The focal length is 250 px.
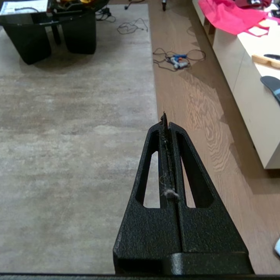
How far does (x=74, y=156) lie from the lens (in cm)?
135.2

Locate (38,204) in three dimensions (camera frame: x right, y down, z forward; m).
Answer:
(-0.469, 0.301, 1.166)

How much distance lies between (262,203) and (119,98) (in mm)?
1051

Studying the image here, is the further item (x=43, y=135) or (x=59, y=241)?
(x=43, y=135)

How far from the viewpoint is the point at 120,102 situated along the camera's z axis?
1.651 meters

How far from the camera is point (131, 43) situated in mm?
2169

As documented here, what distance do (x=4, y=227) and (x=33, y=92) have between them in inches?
37.48

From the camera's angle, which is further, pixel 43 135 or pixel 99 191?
pixel 43 135

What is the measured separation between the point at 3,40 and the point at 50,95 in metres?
1.000

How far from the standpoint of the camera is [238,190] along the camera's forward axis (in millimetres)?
1190

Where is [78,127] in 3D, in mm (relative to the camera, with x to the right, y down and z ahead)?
(-362, -73, 1501)

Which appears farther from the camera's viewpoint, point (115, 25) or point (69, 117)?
point (115, 25)

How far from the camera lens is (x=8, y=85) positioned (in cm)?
178.5

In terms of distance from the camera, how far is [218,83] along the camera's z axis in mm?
1773

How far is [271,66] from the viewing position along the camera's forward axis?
1.175 meters

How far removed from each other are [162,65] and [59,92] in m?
0.785

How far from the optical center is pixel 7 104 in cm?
164.8

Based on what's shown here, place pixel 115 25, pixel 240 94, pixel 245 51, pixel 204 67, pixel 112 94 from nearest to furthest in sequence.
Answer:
pixel 245 51 → pixel 240 94 → pixel 112 94 → pixel 204 67 → pixel 115 25

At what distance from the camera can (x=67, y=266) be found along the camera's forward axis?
98.7cm

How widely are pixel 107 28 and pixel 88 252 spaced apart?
2.012 metres

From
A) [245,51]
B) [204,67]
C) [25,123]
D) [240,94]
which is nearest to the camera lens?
[245,51]

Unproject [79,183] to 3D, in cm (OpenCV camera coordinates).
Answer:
(-29.7, 21.6, 123.9)

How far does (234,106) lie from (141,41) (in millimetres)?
1062
